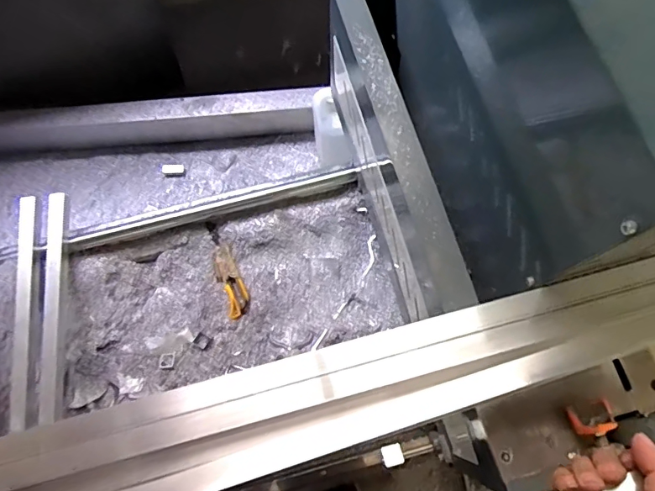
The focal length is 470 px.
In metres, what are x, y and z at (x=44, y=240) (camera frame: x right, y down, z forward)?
(-0.506, -0.008, 0.841)

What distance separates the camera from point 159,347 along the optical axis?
2.864ft

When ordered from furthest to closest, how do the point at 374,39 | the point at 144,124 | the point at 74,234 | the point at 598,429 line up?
the point at 144,124
the point at 74,234
the point at 374,39
the point at 598,429

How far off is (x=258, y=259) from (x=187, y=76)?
32.89 inches

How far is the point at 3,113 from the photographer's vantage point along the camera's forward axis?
1.352m

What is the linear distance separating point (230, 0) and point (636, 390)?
1.354 metres

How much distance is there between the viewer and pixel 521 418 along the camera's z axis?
0.498 metres

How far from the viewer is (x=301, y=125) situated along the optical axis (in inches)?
61.47

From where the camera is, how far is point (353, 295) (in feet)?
3.009

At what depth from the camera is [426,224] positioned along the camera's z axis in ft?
1.892

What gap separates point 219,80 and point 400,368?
1.280 metres

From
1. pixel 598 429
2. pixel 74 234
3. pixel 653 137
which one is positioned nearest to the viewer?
pixel 653 137

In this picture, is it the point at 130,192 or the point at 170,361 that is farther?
the point at 130,192

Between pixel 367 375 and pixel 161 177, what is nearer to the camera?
pixel 367 375

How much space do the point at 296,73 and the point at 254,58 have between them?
0.143 metres

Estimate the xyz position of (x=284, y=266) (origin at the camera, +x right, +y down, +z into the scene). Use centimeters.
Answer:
(-8.5, 4.0, 92.1)

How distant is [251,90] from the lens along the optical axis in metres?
1.523

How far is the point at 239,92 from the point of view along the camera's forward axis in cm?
152.5

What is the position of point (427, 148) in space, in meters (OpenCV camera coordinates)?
(0.180, -0.174, 0.841)

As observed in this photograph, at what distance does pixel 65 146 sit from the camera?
1.438 meters

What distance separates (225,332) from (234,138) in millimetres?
857

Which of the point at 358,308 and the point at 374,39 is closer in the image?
the point at 374,39

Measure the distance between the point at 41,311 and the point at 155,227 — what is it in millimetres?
244
